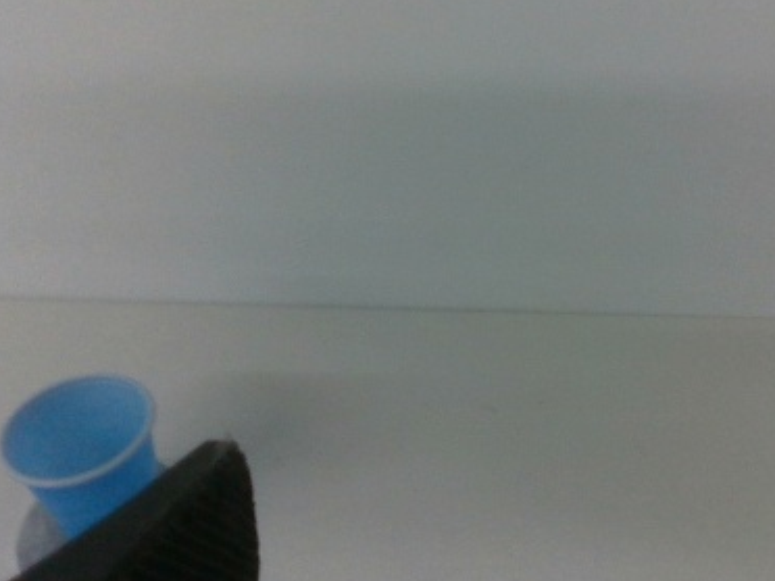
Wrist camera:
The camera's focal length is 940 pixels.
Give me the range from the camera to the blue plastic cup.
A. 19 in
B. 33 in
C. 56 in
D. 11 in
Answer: A.
